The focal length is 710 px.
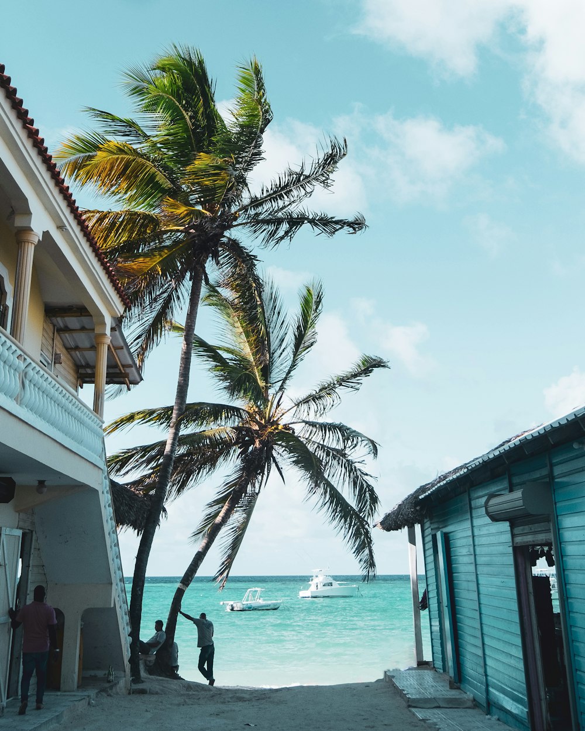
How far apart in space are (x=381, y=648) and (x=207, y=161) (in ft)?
104

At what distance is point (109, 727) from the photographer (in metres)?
9.17

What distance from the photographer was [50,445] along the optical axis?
7961 millimetres

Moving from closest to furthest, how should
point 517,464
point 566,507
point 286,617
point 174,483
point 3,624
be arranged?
point 566,507 → point 517,464 → point 3,624 → point 174,483 → point 286,617

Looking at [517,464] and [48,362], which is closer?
[517,464]

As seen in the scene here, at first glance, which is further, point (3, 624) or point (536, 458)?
point (3, 624)

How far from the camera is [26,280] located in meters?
7.93

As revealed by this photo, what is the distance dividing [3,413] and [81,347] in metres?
6.97

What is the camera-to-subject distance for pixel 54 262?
9.73 metres

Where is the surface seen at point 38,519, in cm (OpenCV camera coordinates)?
(-380, 230, 1072)

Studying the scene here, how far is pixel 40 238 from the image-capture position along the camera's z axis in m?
8.61

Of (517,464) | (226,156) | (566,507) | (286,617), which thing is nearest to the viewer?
(566,507)

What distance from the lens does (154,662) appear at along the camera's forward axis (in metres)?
14.4

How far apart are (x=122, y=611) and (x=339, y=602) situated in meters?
65.6

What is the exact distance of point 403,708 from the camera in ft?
33.4

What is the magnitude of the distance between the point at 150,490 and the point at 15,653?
5703 mm

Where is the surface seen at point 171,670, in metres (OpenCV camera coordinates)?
(-2.49, 6.26, 14.66)

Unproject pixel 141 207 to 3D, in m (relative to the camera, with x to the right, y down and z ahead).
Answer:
(-3.19, -3.34, 15.15)

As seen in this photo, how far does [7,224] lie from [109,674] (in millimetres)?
7410

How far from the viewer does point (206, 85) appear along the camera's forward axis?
15.3 metres

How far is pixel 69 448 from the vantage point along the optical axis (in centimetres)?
870

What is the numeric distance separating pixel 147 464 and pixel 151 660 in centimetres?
403

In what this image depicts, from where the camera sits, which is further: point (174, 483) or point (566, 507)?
point (174, 483)
